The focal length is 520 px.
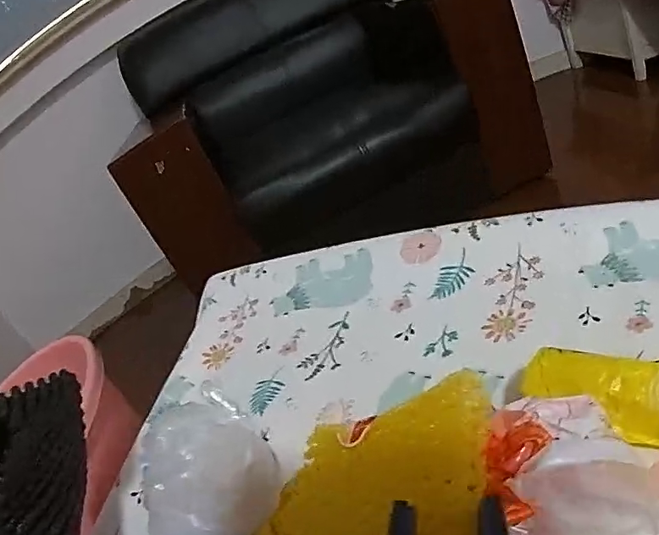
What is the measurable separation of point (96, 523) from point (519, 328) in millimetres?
241

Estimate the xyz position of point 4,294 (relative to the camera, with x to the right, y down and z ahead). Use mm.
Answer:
(-1226, 23, 1681)

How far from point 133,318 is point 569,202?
1.455 meters

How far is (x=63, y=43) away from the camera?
140.0 centimetres

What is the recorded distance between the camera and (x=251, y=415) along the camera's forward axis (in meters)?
0.258

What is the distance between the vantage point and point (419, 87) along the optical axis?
1.138 meters

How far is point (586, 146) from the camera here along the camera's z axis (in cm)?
133.5

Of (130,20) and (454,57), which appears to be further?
(130,20)

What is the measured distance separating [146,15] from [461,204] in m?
1.151

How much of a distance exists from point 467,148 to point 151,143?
67.1cm

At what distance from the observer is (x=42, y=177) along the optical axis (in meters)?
1.589

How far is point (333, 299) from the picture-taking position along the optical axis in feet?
0.973

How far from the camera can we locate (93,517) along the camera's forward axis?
0.849 ft

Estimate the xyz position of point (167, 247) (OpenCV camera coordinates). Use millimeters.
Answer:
(-339, -52, 1055)

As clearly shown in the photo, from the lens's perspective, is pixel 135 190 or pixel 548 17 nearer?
pixel 135 190

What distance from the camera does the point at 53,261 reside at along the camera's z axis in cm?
171.2

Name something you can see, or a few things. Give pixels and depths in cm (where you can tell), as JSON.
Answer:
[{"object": "white plastic bag", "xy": [206, 475], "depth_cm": 17.9}, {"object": "yellow foam net", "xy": [384, 492]}]

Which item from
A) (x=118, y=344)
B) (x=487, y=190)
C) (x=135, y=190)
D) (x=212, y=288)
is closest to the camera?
(x=212, y=288)
